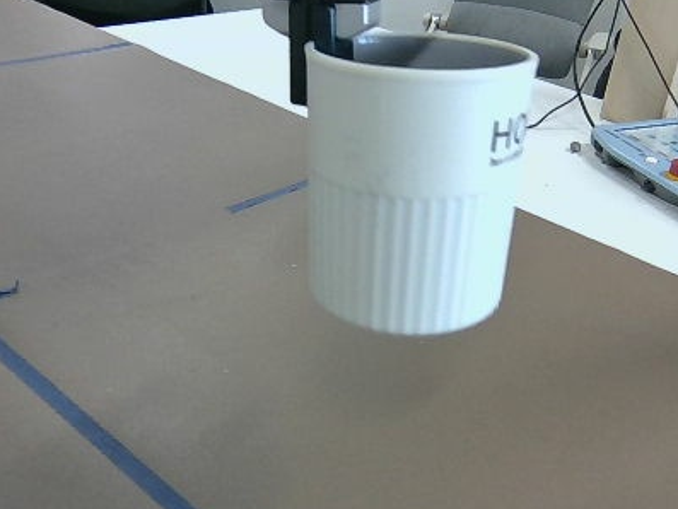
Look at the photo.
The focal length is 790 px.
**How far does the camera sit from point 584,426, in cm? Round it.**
~43 centimetres

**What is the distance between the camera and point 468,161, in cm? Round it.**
~28 centimetres

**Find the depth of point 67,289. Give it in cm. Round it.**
~51 centimetres

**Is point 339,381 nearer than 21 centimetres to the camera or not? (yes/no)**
no

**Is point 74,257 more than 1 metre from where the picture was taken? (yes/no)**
no

